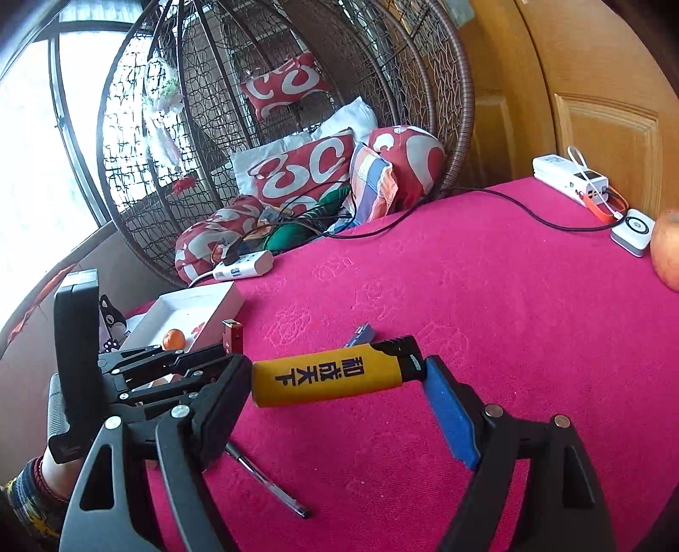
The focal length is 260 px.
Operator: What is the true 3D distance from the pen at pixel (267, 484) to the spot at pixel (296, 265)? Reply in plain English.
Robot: The vector from the pen at pixel (267, 484) to the spot at pixel (296, 265) has a length of 337 mm.
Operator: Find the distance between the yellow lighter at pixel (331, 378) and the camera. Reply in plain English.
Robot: Relative to the camera, the yellow lighter at pixel (331, 378) sits at a depth of 112 mm.
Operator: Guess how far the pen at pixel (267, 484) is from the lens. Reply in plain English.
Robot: Measured from the camera, the pen at pixel (267, 484) is 160 mm away.
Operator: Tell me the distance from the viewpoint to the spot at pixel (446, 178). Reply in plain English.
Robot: The spot at pixel (446, 178) has a depth from the camera of 412 mm.
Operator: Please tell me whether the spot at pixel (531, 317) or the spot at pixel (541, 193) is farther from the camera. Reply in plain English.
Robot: Comparing the spot at pixel (541, 193) and the spot at pixel (531, 317), the more distant object is the spot at pixel (541, 193).
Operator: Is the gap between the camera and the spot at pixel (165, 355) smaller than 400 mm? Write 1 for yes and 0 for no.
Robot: 1
